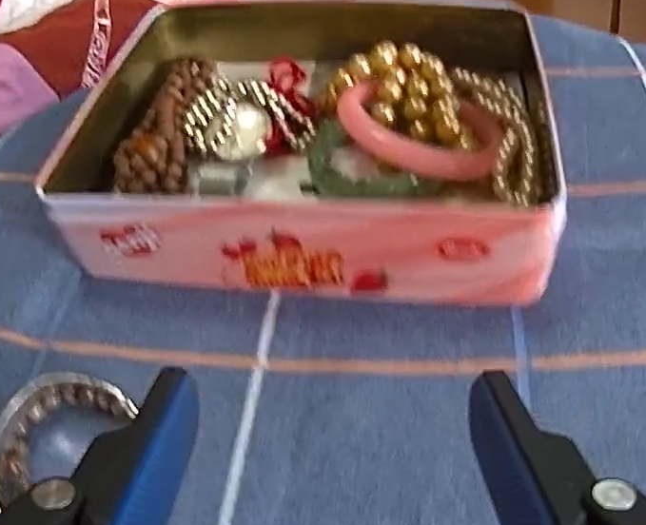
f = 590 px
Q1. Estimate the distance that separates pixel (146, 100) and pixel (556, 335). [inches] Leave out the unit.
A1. 8.9

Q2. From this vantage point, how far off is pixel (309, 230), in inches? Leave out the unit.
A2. 7.6

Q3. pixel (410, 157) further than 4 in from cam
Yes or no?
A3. Yes.

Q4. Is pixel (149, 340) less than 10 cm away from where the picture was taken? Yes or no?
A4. No.

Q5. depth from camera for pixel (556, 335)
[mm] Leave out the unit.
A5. 195

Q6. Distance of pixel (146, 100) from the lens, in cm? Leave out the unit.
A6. 28.8

